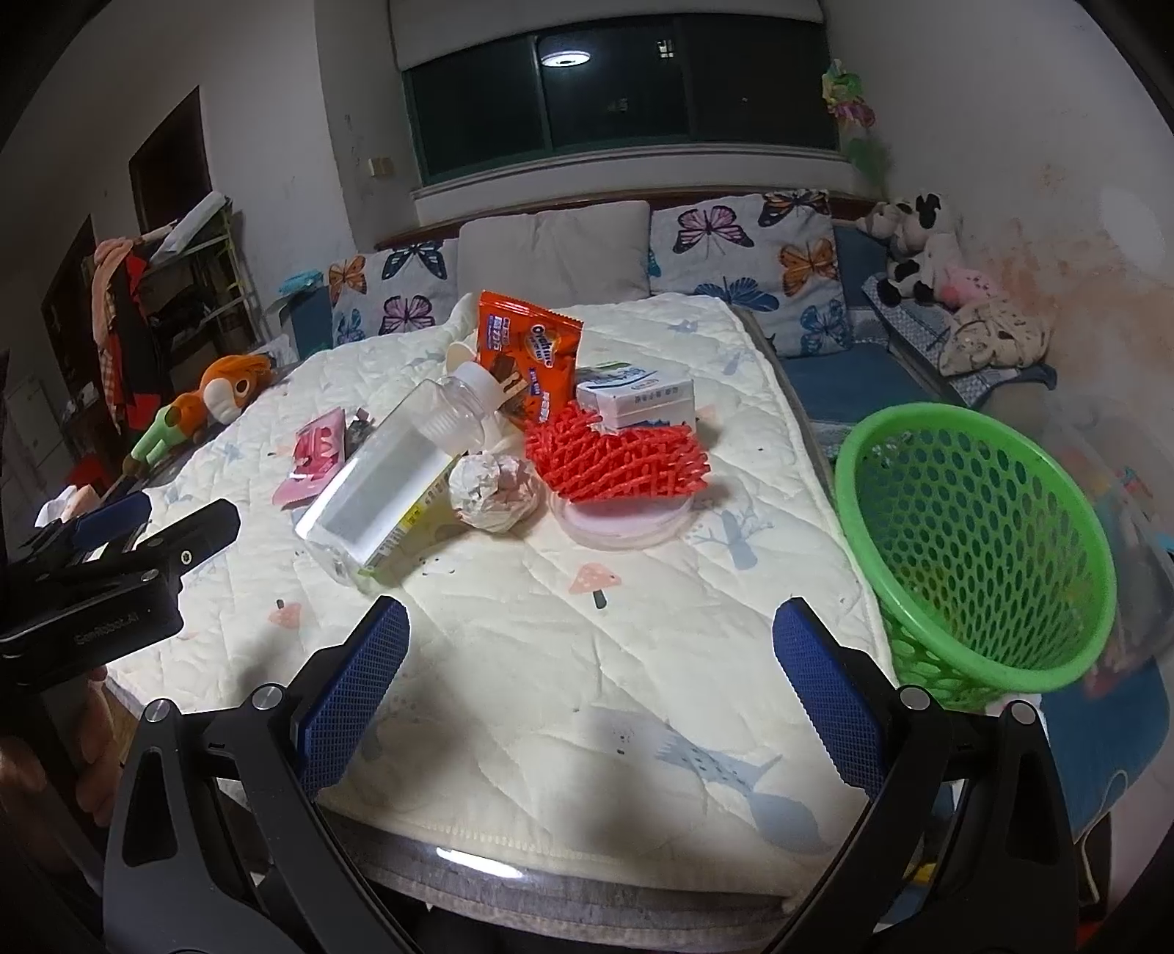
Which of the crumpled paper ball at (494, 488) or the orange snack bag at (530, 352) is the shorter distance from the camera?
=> The crumpled paper ball.
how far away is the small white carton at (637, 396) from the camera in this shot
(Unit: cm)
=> 27.9 cm.
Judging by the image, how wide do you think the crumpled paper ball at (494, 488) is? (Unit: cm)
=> 5.5 cm.
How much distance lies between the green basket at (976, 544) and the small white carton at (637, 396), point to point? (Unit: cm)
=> 38.6 cm.
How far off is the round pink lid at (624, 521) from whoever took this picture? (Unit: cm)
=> 27.5 cm.
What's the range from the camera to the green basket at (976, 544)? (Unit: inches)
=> 13.0 in.
